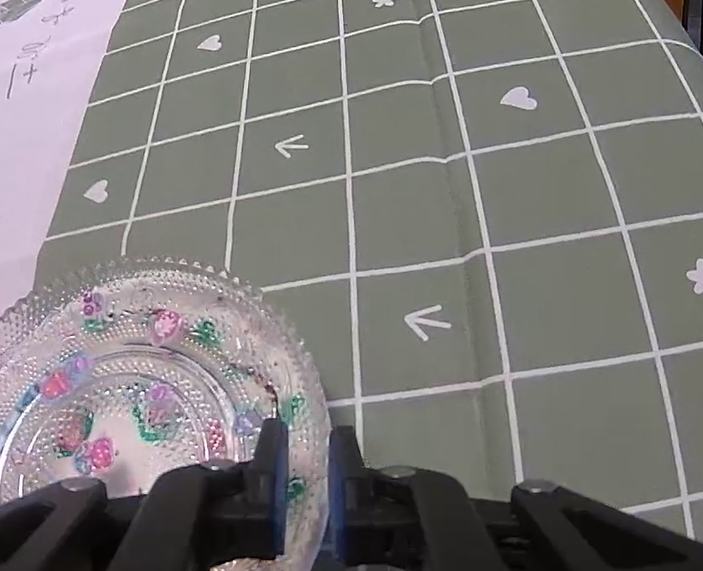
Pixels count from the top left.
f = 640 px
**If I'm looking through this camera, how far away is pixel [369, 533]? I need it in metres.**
0.092 metres

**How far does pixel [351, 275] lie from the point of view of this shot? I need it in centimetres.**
23.1 centimetres

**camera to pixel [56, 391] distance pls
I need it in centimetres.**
19.1 centimetres

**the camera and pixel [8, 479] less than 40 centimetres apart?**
yes

